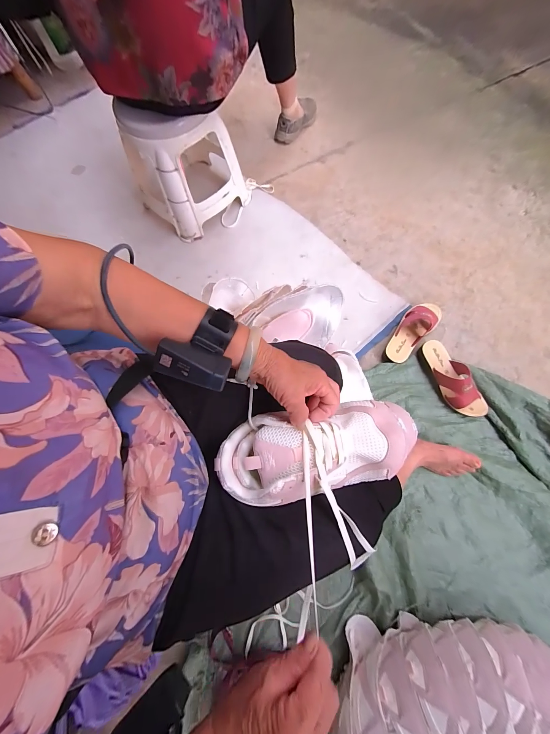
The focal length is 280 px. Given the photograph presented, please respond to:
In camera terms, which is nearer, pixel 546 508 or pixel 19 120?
pixel 546 508

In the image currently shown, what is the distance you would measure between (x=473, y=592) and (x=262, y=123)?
1571mm

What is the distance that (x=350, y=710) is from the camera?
1.615 feet

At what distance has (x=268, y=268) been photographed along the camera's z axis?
89.0 centimetres

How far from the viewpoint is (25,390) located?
171 millimetres

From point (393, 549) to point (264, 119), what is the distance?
1.462 m

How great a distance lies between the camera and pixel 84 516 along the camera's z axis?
7.45 inches

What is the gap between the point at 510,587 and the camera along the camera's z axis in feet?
2.017

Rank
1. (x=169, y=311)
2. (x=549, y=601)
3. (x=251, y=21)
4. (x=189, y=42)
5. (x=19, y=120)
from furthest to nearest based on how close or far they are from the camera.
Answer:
1. (x=19, y=120)
2. (x=251, y=21)
3. (x=549, y=601)
4. (x=189, y=42)
5. (x=169, y=311)

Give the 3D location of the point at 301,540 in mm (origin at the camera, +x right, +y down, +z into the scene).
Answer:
(32, 210, 335)

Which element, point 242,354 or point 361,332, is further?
point 361,332

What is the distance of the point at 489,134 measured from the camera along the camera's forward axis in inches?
41.01

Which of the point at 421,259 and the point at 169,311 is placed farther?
the point at 421,259

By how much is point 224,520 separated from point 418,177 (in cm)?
122.8

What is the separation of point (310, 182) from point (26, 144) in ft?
3.703

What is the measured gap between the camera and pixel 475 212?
0.951m

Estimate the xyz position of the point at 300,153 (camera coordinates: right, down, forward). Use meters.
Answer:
(0.094, -0.793, 1.026)

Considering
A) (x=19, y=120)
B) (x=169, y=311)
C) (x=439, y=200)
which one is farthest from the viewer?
(x=19, y=120)

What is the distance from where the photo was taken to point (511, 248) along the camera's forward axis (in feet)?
2.885

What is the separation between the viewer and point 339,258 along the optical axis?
0.881 metres

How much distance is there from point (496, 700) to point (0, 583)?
0.723 m

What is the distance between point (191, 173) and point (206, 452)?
110.1cm

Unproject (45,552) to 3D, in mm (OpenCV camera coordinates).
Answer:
(-137, 111, 166)
